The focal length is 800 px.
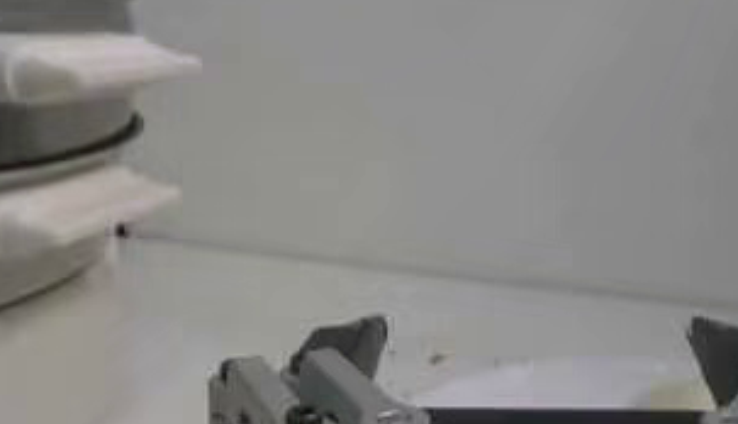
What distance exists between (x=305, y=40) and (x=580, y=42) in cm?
21.7

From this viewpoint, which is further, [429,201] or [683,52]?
[429,201]

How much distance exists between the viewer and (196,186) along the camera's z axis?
69.9cm

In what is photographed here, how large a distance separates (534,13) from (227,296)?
30.8 cm

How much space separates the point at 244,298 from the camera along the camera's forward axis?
1.986 feet

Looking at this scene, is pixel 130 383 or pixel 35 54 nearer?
pixel 35 54

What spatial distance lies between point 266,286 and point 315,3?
8.72 inches

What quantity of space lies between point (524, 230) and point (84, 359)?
1.145ft

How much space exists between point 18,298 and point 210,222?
0.351 metres

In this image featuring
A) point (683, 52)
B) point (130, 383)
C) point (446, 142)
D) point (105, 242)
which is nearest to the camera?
point (105, 242)

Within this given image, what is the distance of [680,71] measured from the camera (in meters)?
0.566

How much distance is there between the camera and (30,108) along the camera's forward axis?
0.329 meters

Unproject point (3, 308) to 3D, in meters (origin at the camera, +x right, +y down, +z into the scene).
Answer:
(-0.143, 0.037, 0.349)

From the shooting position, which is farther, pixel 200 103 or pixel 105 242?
pixel 200 103

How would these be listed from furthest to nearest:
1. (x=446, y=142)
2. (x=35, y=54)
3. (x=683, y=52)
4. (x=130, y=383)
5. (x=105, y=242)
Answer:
(x=446, y=142)
(x=683, y=52)
(x=130, y=383)
(x=105, y=242)
(x=35, y=54)

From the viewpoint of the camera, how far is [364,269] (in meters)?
0.673

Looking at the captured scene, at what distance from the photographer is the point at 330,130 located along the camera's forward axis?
65.4cm

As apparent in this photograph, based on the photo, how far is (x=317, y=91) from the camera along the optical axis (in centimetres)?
64.8

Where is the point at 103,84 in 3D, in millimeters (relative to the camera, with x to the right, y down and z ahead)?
(-96, -48, 311)

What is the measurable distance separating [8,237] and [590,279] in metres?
0.444

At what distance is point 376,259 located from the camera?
675mm

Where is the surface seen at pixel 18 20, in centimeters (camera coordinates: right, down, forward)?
(-12.9, -7.2, 31.8)

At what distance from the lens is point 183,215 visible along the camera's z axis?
0.711 meters
